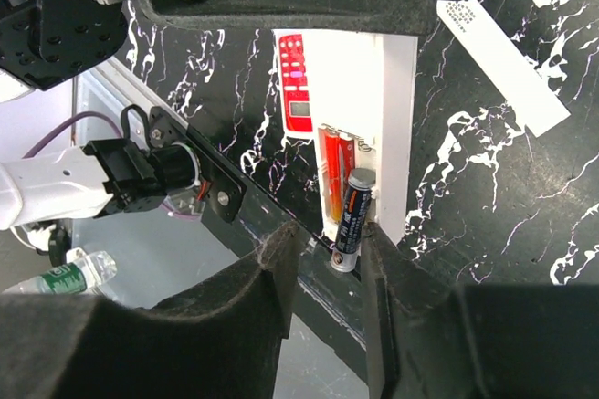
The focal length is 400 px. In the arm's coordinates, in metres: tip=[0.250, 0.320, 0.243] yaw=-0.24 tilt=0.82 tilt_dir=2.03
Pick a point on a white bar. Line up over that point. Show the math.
White bar: at (537, 106)
Where the gripper would land: (340, 223)
Gap right in the image ≈ 0.035 m
Gap up in the image ≈ 0.032 m
Image right, in the arm's axes = (cos(yaw), sin(yaw)) = (cos(-0.24), sin(-0.24)) = (0.971, -0.238)
Image up, in the arm's axes = (-sin(yaw), cos(yaw)) = (0.238, 0.971)
Move = gap right × image right + gap up × image up = 0.035 × (0.971, -0.238) + 0.032 × (0.238, 0.971) = (0.042, 0.023) m
Target = tip + move = (0.250, 0.320) + (0.042, 0.023) = (0.292, 0.343) m
Distance to move = √(0.042² + 0.023²) = 0.048 m
Lined up to begin with (within 0.02 m)? 0.048 ≥ 0.02, so no
